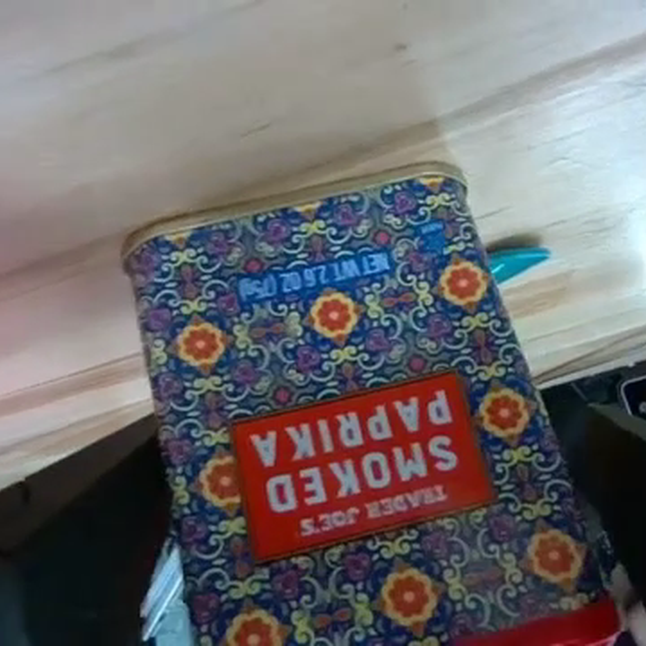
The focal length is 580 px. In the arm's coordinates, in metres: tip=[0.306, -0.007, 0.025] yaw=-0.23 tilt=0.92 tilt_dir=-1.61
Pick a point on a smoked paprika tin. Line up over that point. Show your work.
Smoked paprika tin: at (381, 528)
Where the gripper would land: (331, 232)
Error right in the picture: about -0.007 m, after correcting for the viewing angle (in raw pixels, the point is right of the landing spot)
Error up in the picture: about 0.022 m, after correcting for the viewing angle (in raw pixels, the point is below the landing spot)
Picture right, in the arm's axes = (cos(yaw), sin(yaw)) = (cos(-0.23), sin(-0.23)) = (0.974, -0.228)
Picture up, in the arm's axes = (-sin(yaw), cos(yaw)) = (0.228, 0.974)
Move = error right * picture right + error up * picture up = -0.007 * (0.974, -0.228) + 0.022 * (0.228, 0.974) = (-0.002, 0.023) m
New position = tip + move = (0.306, -0.007) + (-0.002, 0.023) = (0.304, 0.016) m
Length of the move = sqrt((-0.002)^2 + 0.023^2) = 0.023 m
Already lined up (within 0.02 m)? 0.023 >= 0.02, so no
